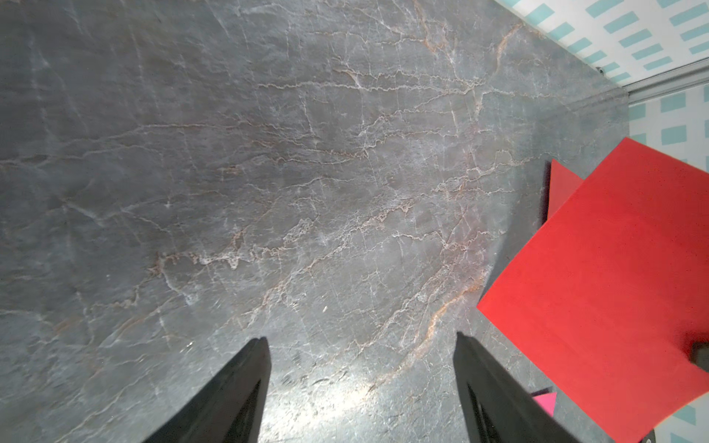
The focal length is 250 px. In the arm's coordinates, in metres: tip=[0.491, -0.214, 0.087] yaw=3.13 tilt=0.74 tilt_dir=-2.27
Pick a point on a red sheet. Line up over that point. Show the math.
Red sheet: pixel (596, 300)
Going straight down, the gripper lands at: (302, 309)
Gap right in the picture ≈ 0.232 m
Gap up in the picture ≈ -0.008 m, ignoring height (the point only appears above the landing spot because of the viewpoint)
Picture right, in the arm's axes = (cos(yaw), sin(yaw)) = (cos(3.13), sin(3.13)) = (-1.000, 0.012)
Picture up, in the arm's axes = (-sin(yaw), cos(yaw)) = (-0.012, -1.000)
Move = gap right · picture right + gap up · picture up = 0.232 · (-1.000, 0.012) + (-0.008) · (-0.012, -1.000) = (-0.232, 0.011) m
New position = tip + move = (0.491, -0.214) + (-0.232, 0.011) = (0.259, -0.203) m
Distance to move = √((-0.232)² + 0.011²) = 0.232 m
Lined up to begin with (within 0.02 m)? 0.232 ≥ 0.02, so no
